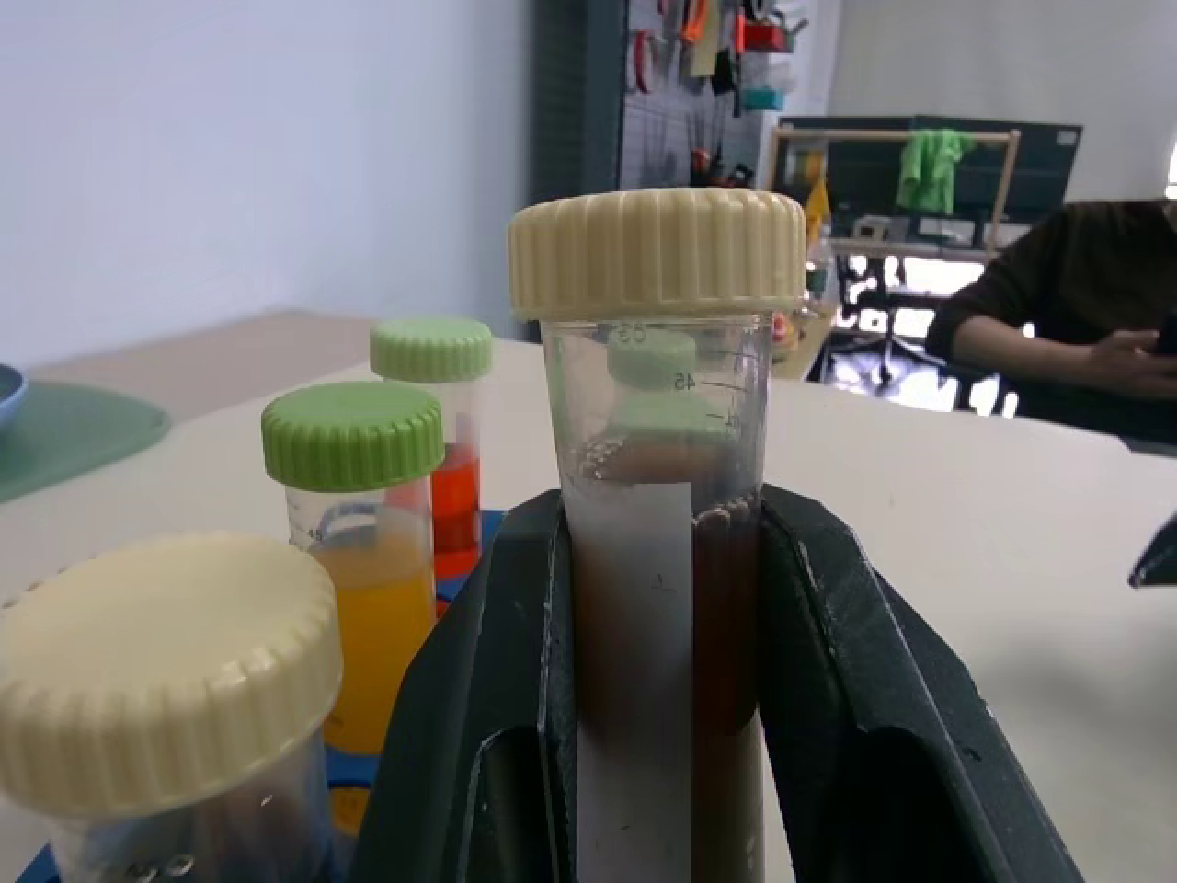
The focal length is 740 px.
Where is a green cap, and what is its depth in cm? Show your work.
Location: (370, 433)
Endpoints: (263, 445), (442, 427)
Size in pixels = √((442 - 263)² + (445 - 427)²) = 180 px
Actual size ≈ 3.2 cm
Distance = focal length · actual size / size in pixels = 740 · 3.2 / 180 = 13.2 cm
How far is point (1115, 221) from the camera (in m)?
1.058
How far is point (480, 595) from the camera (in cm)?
6.9
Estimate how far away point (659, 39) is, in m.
1.123
